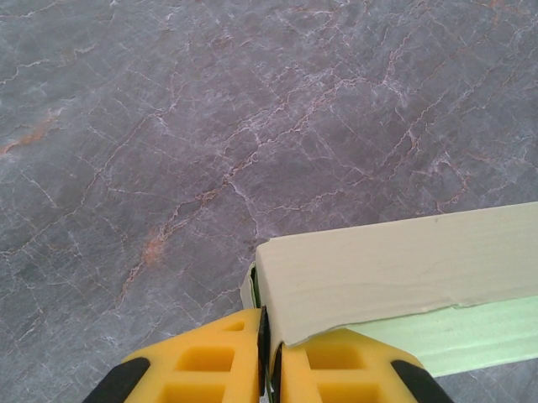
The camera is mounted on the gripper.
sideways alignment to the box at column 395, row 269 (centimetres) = right 3.2
